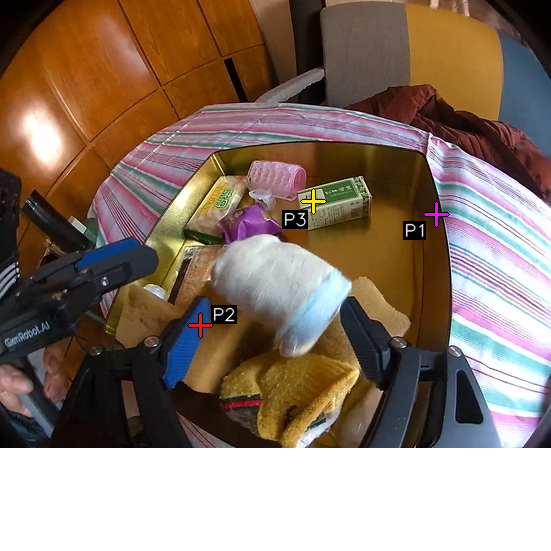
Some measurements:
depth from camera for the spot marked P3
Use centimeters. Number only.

19.7

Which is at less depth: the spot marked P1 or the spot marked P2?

spot marked P2

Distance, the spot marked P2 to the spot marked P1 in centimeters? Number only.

18.1

